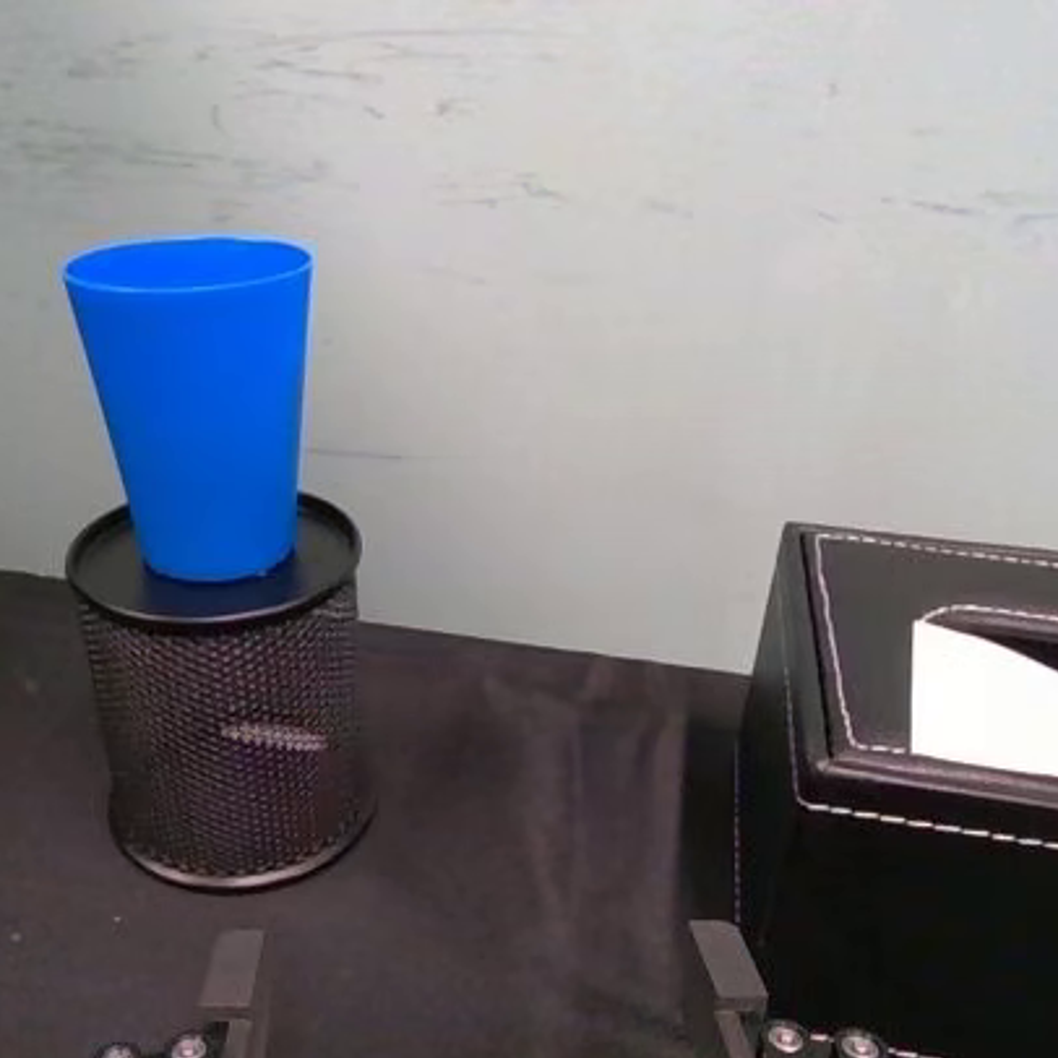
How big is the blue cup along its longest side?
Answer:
Roughly 0.094 m.
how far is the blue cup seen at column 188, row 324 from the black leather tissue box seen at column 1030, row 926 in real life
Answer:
Roughly 0.232 m.
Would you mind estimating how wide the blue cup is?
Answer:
Roughly 0.051 m.
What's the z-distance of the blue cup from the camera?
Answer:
Roughly 0.238 m.
